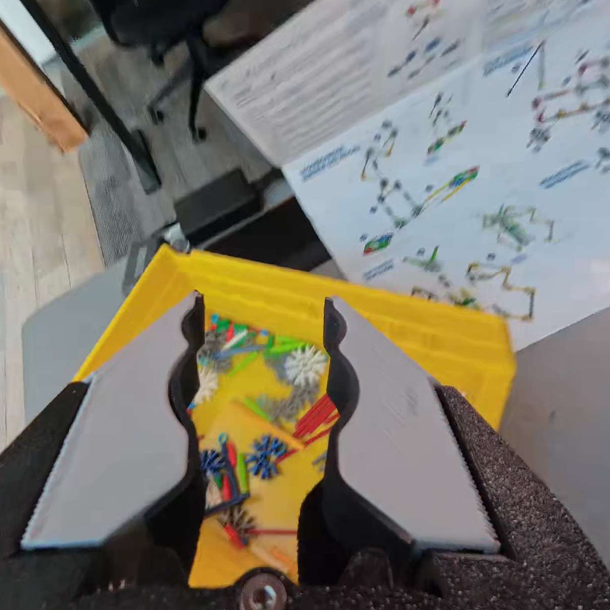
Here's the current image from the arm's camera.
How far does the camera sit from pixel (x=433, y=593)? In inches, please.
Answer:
2.3
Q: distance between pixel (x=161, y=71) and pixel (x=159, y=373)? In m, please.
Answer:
2.710
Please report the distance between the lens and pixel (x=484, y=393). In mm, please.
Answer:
275
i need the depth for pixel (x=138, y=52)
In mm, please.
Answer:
2568
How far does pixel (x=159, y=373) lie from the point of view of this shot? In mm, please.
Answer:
93
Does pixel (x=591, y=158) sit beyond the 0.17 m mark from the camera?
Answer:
Yes.
